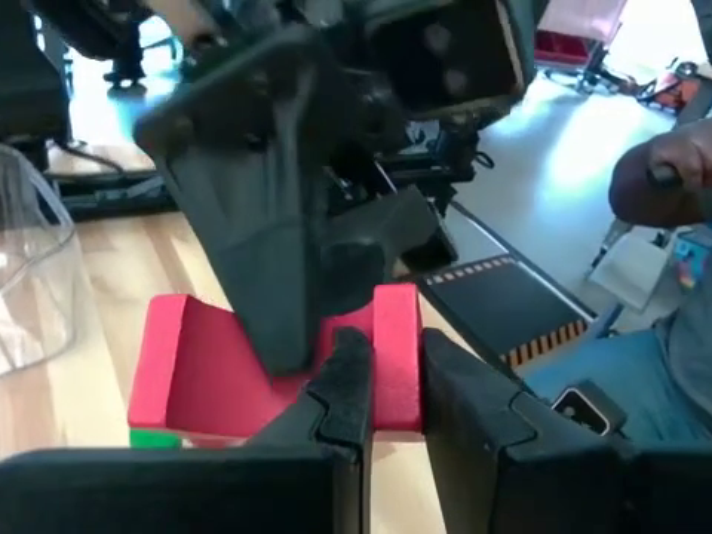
What depth does the camera see point (684, 426) at? Answer in a sentence.
Point (684, 426) is at a depth of 70.5 centimetres.
i need the depth for point (527, 189)
Answer in a sentence.
In this image, the depth of point (527, 189) is roughly 286.7 centimetres.
How much distance separates the camera from point (515, 178)? Answer in a sentence.
Judging by eye, point (515, 178) is 295.8 centimetres from the camera.
Depth reading at point (335, 333)? Answer in a sentence.
The distance from the camera to point (335, 333) comes out to 10.2 centimetres.
From where this photo was taken, how far away is point (292, 230)? Answer in a sentence.
Looking through the camera, point (292, 230) is about 11.8 centimetres away.
From where this photo was taken, how far away is point (355, 384)? Answer in a sentence.
The z-distance from the camera to point (355, 384) is 7.6 centimetres.
